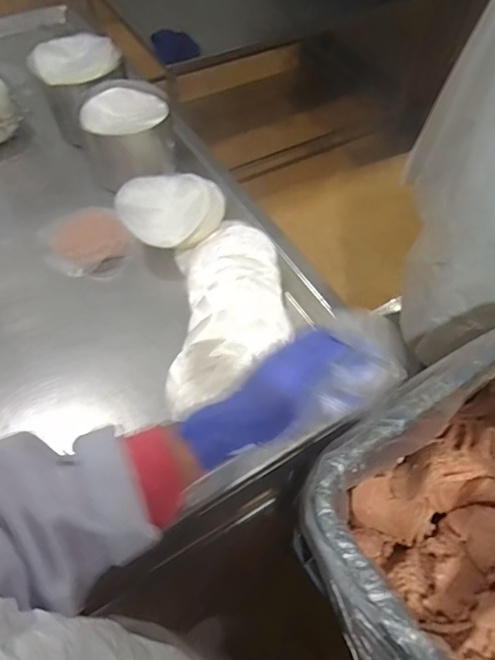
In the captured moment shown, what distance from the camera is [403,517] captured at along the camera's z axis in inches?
20.59

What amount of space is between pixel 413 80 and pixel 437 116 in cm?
137.0

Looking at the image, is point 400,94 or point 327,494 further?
point 400,94

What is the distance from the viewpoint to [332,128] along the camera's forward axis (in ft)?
7.06

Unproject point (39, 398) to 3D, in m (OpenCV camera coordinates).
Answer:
(-0.252, 0.084, 0.544)

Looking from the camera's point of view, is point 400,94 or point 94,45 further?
point 400,94

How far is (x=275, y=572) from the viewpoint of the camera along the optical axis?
106.5cm

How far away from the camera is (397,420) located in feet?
1.51

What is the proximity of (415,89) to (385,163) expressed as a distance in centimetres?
32.4

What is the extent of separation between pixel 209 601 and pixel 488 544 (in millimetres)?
820

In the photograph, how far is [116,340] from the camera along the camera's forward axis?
602 mm

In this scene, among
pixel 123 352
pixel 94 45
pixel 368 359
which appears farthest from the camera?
pixel 94 45

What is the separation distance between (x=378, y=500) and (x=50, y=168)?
30.25 inches

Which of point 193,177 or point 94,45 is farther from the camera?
point 94,45

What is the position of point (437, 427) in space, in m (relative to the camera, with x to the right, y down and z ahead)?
(0.221, 0.113, 0.507)

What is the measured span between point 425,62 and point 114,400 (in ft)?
6.74

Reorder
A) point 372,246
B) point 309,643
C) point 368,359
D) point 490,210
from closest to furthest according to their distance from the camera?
point 368,359, point 490,210, point 309,643, point 372,246

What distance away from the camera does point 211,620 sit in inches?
41.65

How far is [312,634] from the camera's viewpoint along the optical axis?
100.3 centimetres

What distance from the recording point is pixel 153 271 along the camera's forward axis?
0.66m

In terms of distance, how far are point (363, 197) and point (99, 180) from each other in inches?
55.04

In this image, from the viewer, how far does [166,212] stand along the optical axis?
647mm

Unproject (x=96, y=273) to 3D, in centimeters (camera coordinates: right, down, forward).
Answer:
(-21.8, -8.1, 65.7)
